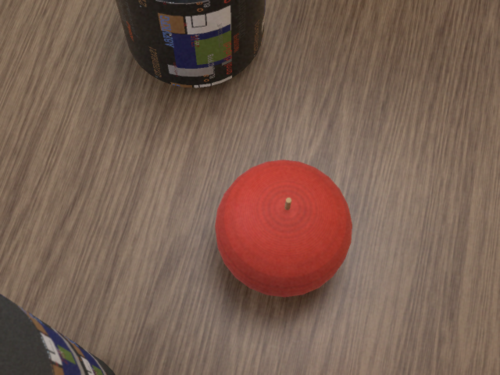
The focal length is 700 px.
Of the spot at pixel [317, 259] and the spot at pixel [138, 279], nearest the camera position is the spot at pixel [317, 259].
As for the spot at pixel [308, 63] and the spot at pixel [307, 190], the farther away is the spot at pixel [308, 63].
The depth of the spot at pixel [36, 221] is 38 cm.
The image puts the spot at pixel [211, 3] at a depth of 33 cm.
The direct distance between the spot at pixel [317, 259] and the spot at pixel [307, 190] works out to 3 cm.
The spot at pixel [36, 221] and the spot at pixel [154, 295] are 8 cm apart.
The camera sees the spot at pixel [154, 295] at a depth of 37 cm.
